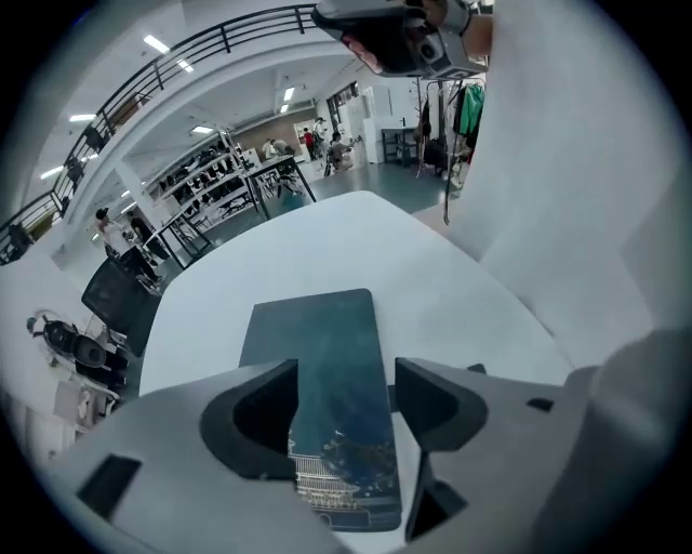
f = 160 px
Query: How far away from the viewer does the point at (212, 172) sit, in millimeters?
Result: ~2632 millimeters
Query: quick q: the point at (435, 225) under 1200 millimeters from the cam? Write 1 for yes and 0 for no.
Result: 0
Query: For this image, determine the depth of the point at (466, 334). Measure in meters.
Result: ~0.139 meters
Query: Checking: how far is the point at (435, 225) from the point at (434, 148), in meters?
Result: ~1.728 meters
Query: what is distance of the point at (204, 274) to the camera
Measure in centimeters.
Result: ~28.6 centimeters
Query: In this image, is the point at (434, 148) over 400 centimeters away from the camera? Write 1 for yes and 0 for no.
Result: 0
